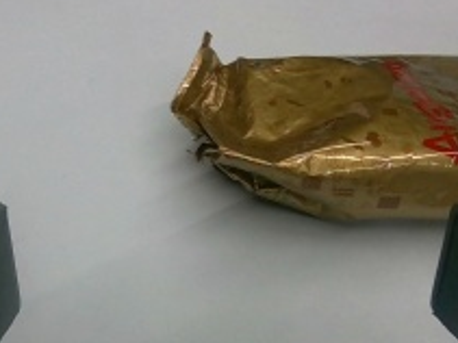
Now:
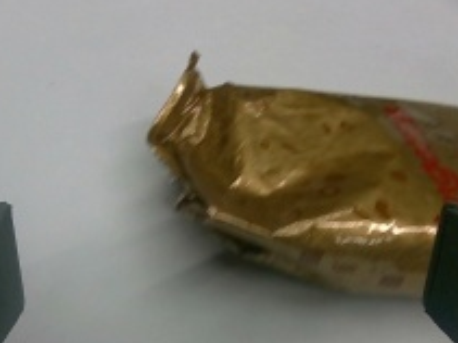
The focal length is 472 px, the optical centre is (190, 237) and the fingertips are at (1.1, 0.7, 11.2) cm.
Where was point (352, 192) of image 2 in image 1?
[347, 128]
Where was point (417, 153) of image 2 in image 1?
[411, 94]
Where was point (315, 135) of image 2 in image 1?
[318, 90]
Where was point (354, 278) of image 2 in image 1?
[355, 202]
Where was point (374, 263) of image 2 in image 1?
[370, 185]
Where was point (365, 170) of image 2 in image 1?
[360, 111]
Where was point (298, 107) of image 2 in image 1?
[302, 70]
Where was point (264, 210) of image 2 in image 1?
[270, 150]
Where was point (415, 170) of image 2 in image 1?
[407, 107]
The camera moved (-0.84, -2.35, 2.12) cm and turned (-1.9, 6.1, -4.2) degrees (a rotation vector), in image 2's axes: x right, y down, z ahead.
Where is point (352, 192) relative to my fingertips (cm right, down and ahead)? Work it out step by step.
Match in image 1: (347, 128)
Lens distortion: small
Corrected for the turn = (347, 128) rotated by (1.9, -6.1, 4.2) degrees = (302, 125)
Shift in y = 125 − 192 = -67 px
Pixels from centre = 125 − 237 = -112 px
Depth = (focal length × move down − pixels from centre × move ahead) / shift = (472 × (-2.35) − (-112) × 2.12) / (-67) = (-1109.2 − (-237.44)) / (-67) = -871.76 / (-67) = 13.0 cm
Right of the camera = (x − centre x) × depth / focal length = (352 − 190) × 13.0 / 472 = 4.5 cm
Down from the camera = (y − centre y) × depth / focal length = (192 − 237) × 13.0 / 472 = -1.2 cm
Offset = (right, down, depth) − fingertips = (4.5, -1.2, 13.0) − (1.1, 0.7, 11.2) = (3.4, -1.9, 1.8) cm
Between the fingers? no
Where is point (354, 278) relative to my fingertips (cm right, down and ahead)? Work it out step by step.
Match in image 1: (355, 202)
Lens distortion: small
Corrected for the turn = (355, 202) rotated by (1.9, -6.1, 4.2) degrees = (303, 198)
Shift in y = 198 − 278 = -80 px
Pixels from centre = 198 − 237 = -39 px
Depth = (focal length × move down − pixels from centre × move ahead) / shift = (472 × (-2.35) − (-39) × 2.12) / (-80) = (-1109.2 − (-82.68)) / (-80) = -1026.52 / (-80) = 12.8 cm
Right of the camera = (x − centre x) × depth / focal length = (354 − 190) × 12.8 / 472 = 4.4 cm
Down from the camera = (y − centre y) × depth / focal length = (278 − 237) × 12.8 / 472 = 1.1 cm
Offset = (right, down, depth) − fingertips = (4.4, 1.1, 12.8) − (1.1, 0.7, 11.2) = (3.3, 0.4, 1.6) cm
Between the fingers? maybe
